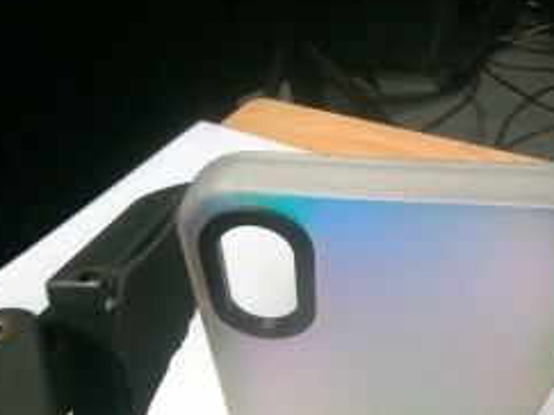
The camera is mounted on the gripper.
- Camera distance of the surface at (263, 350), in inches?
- Approximately 3.5 in.
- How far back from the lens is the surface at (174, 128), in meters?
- 1.400 m.
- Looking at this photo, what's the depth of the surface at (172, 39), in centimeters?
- The camera is 132.6 cm from the surface at (172, 39).
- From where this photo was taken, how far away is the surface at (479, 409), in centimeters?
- Around 9.3 cm.
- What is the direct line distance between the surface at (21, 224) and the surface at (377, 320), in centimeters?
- That's roughly 113.0 cm.
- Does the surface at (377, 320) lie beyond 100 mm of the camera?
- No
